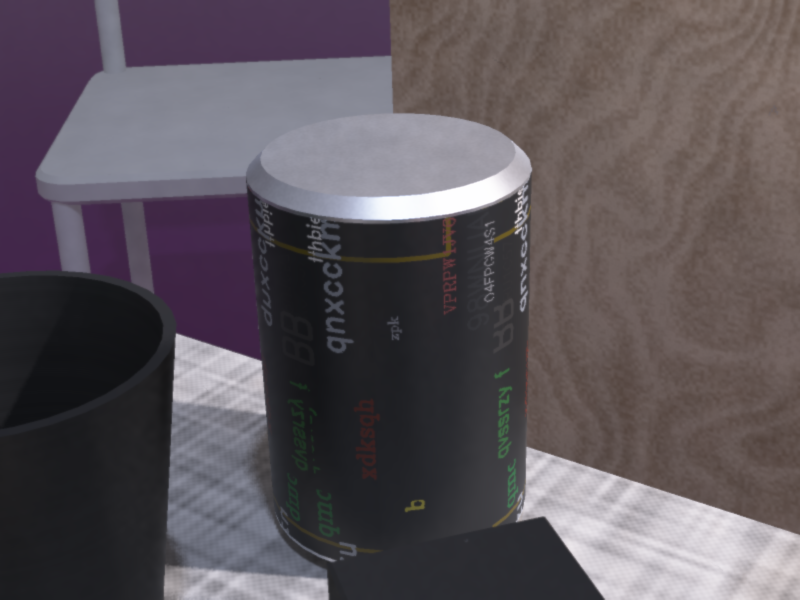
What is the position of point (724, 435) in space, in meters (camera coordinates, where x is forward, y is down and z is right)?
(0.554, 0.060, 0.143)

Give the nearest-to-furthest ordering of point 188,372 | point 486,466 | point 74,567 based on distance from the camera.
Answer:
point 74,567 → point 486,466 → point 188,372

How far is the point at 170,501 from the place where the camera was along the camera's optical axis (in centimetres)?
37.8

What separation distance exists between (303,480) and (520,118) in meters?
0.263

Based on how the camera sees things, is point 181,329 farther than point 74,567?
Yes

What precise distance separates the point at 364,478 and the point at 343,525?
0.057ft

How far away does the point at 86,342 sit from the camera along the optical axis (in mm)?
323

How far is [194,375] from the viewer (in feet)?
1.469

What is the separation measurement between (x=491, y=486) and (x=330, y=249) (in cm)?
8.4

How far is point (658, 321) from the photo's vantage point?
0.551 m

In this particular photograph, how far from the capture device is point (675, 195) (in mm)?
523

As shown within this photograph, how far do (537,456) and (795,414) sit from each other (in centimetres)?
18.4

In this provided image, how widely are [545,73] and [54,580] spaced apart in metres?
0.336

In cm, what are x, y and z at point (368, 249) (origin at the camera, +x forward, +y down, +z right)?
(29.7, -1.2, -0.7)

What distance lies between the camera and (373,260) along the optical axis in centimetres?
29.8

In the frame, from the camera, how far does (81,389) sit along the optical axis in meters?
0.327

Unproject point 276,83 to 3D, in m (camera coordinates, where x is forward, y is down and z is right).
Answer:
(1.521, -0.262, -0.150)

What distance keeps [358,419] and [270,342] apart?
32mm

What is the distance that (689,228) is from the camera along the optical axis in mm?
525

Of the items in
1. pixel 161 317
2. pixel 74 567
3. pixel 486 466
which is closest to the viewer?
pixel 74 567

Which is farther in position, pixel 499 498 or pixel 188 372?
pixel 188 372

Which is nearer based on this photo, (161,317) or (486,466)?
(161,317)

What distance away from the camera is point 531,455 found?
395mm
